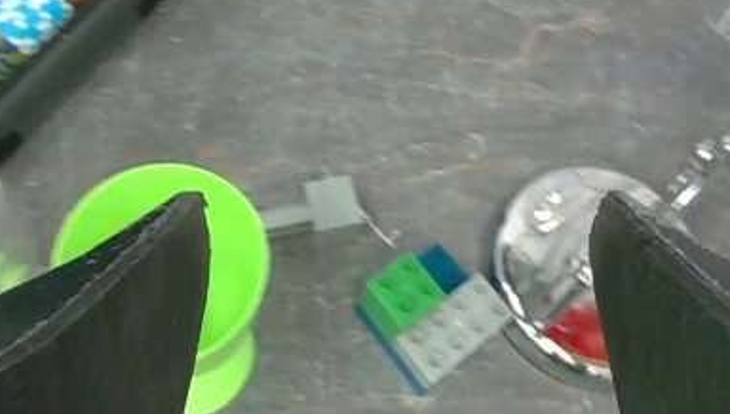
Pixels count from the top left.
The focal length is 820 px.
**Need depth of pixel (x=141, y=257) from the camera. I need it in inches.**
4.5 in

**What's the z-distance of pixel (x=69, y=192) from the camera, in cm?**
51.3 cm

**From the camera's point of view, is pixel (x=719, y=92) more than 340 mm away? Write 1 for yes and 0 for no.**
1

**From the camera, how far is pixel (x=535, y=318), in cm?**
50.3 cm

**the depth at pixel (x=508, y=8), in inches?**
24.0 in

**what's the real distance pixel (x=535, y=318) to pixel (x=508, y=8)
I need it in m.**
0.243 m

